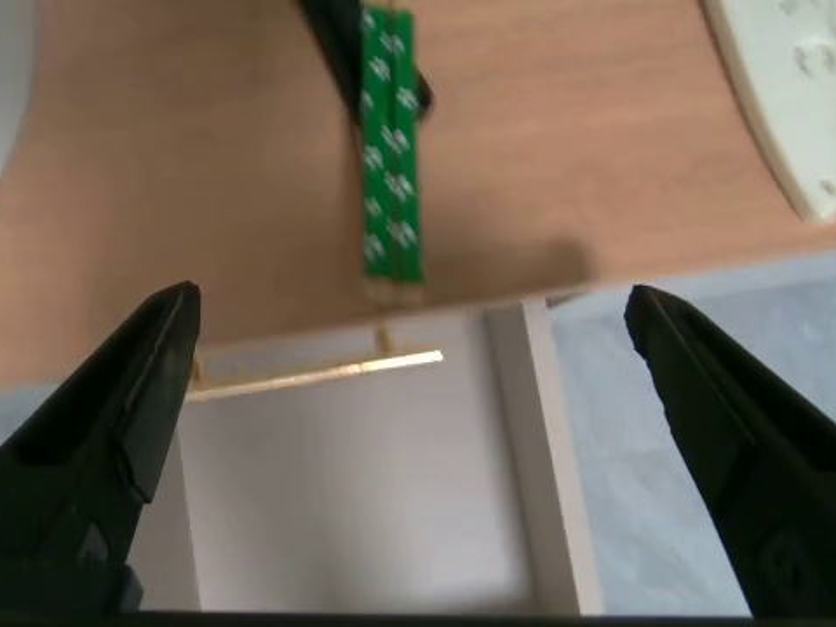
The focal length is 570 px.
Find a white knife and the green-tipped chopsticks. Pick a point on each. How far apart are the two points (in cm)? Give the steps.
White knife: at (805, 79), depth ≈ 15.8 cm
Green-tipped chopsticks: at (391, 148), depth ≈ 15.5 cm
Offset in the image plane ≈ 11.8 cm
Depth offset = 15.8 - 15.5 = 0.3 cm
Total distance = √(offset in the image plane² + depth offset²) = √(11.8² + 0.3²) = 11.8 cm
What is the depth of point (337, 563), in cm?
56.1
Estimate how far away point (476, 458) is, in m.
0.560
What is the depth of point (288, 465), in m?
0.570
